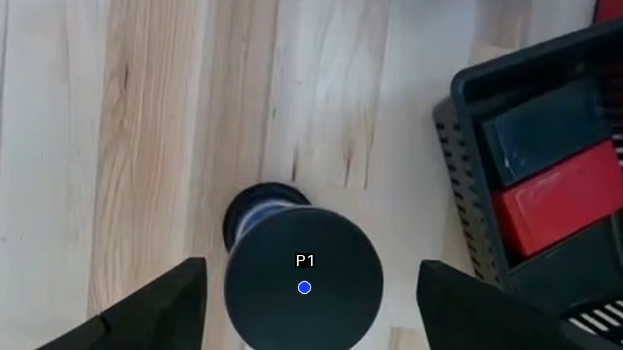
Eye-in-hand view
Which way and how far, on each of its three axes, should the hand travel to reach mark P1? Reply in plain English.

1 millimetre left, 14 millimetres down and 19 millimetres forward, relative to the hand.

